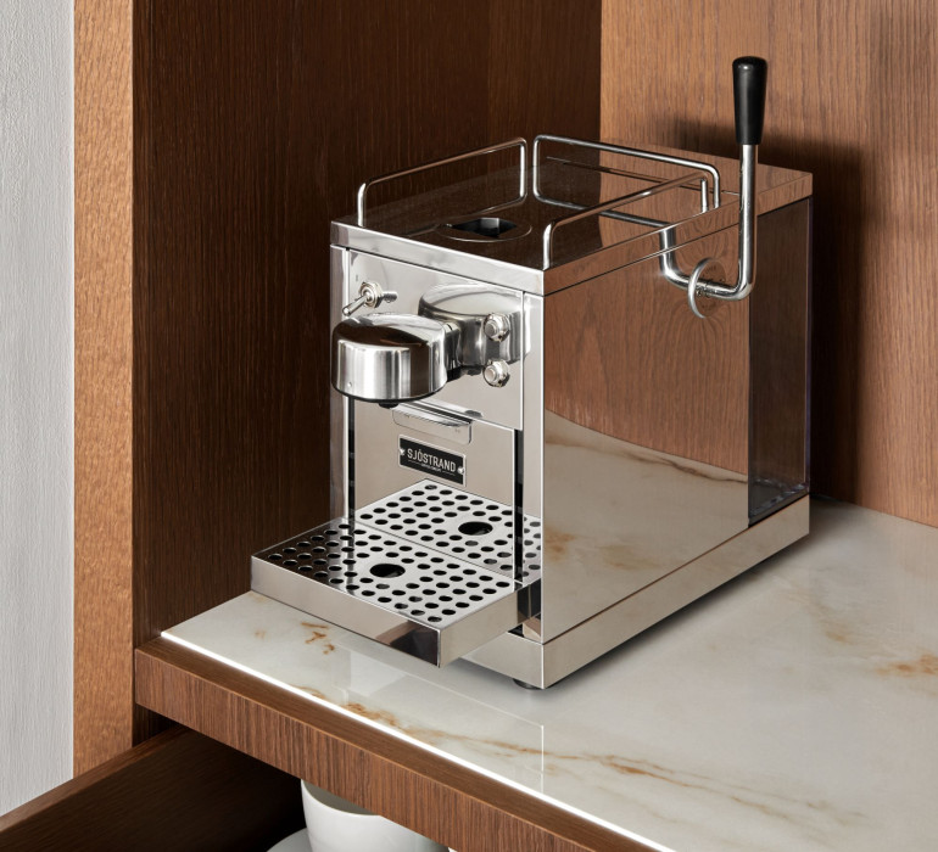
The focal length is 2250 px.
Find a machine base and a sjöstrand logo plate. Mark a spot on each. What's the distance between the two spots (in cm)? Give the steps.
Machine base: at (643, 605), depth ~ 150.7 cm
Sjöstrand logo plate: at (431, 460), depth ~ 146.5 cm
Offset across the image ~ 17.2 cm
Depth offset = 150.7 - 146.5 = 4.2 cm
Distance = sqrt(offset across the image**2 + depth offset**2) = sqrt(17.2**2 + 4.2**2) = 17.7 cm
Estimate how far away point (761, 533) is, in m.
1.608
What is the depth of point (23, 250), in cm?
146.1
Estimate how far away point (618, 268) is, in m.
1.422
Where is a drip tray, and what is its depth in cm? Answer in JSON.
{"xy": [390, 589], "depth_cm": 141.2}
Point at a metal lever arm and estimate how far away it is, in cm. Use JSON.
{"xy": [748, 163], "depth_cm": 143.4}
